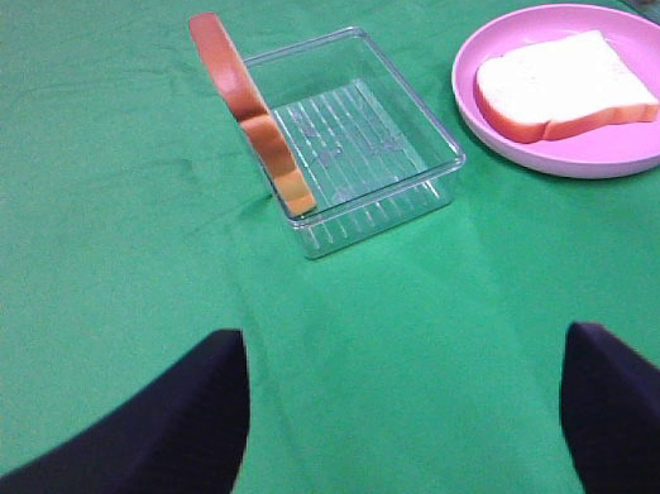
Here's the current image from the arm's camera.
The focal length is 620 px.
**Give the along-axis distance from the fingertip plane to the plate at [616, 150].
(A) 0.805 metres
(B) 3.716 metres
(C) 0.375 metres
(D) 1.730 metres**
C

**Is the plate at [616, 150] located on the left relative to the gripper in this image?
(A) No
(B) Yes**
A

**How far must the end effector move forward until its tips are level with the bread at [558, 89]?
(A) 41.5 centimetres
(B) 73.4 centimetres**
A

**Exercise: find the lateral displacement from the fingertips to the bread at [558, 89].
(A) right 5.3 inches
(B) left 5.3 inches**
A

